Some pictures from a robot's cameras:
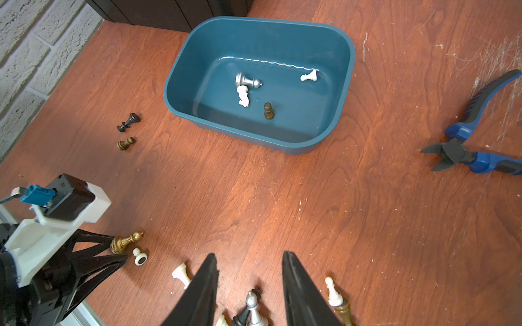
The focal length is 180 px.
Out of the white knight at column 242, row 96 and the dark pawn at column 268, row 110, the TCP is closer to the dark pawn.
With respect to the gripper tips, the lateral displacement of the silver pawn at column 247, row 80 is 13 millimetres to the left.
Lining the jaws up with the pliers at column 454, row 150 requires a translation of 227 millimetres to the right and 6 millimetres up.
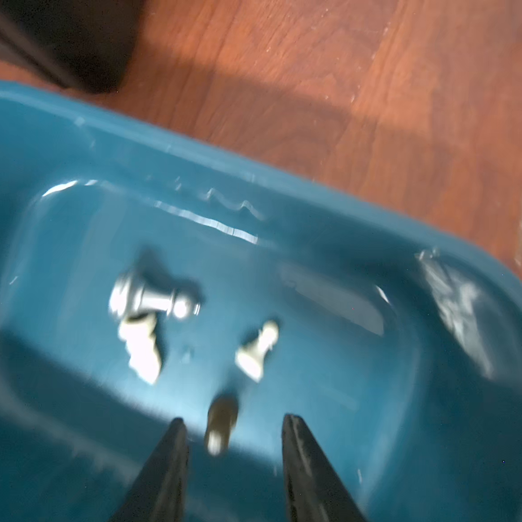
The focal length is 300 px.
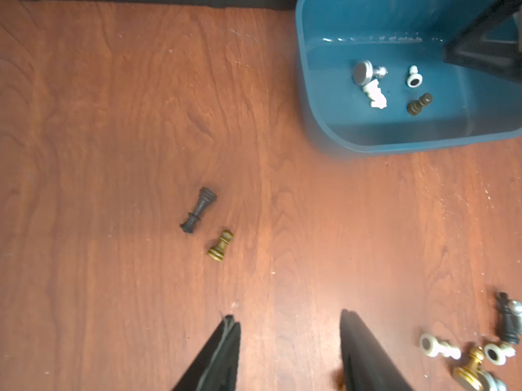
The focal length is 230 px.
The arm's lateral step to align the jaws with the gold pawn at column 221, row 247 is 69 millimetres to the left.
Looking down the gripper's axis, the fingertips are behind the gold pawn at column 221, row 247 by 112 millimetres.
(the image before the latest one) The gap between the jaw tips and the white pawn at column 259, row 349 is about 62 millimetres.
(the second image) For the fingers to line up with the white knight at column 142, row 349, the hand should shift 52 millimetres to the left.
